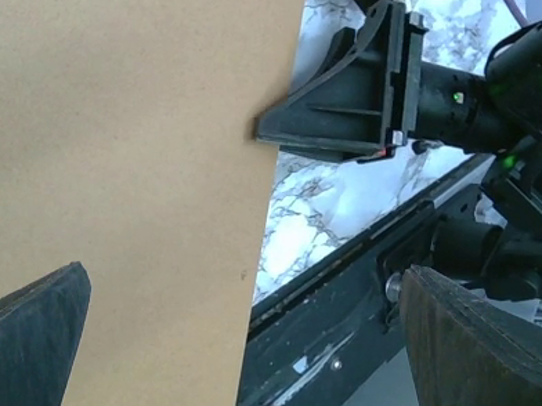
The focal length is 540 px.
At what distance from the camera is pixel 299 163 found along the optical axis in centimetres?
42.2

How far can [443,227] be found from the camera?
1.810ft

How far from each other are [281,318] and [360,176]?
0.470ft

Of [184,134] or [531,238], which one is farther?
[531,238]

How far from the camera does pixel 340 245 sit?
47.1cm

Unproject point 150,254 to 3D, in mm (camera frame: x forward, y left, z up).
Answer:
(320, 72, -31)

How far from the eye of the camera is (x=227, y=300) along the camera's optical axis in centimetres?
37.3

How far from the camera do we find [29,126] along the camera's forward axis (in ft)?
0.86

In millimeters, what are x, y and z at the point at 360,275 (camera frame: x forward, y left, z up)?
(496, -82, -67)

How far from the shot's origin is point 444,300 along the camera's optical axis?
0.375ft

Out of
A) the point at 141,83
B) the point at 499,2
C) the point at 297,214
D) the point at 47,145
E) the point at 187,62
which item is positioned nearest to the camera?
the point at 47,145

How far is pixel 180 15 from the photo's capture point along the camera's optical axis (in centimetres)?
32.1

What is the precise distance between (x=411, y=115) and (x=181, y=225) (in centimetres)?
16.6

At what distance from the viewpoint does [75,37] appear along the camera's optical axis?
0.905 feet

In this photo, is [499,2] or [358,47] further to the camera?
[499,2]

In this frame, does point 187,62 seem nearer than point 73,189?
No

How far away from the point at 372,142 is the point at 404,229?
0.644 feet

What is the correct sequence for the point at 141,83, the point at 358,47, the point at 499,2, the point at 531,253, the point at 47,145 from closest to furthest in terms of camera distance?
the point at 47,145, the point at 141,83, the point at 358,47, the point at 531,253, the point at 499,2

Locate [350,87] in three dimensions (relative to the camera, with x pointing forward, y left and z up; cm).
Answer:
(36.1, -5.3, 7.6)

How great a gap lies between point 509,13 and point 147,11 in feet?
1.66

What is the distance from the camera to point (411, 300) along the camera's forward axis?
0.449 ft

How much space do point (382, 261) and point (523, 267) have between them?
12.2cm

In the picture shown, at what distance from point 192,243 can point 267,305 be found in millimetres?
104
